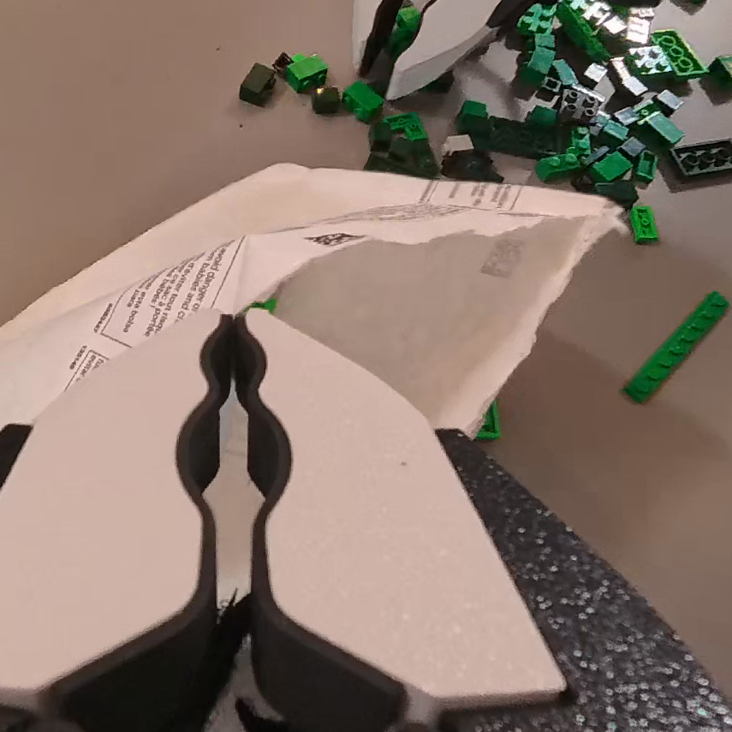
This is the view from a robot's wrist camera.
**depth from camera for the surface at (x=292, y=116)
Give it in meters. Digits only.**
0.310

**How far is the surface at (x=292, y=116) located from the surface at (x=639, y=544)? Give it in meters. Digits only.**
0.221

**What distance is the surface at (x=177, y=189) from the camera at? Give it in meters. Digits only.**
0.281

**Less than 0.22 m from the camera: is that where the surface at (x=249, y=285) is? Answer yes or no.**
yes

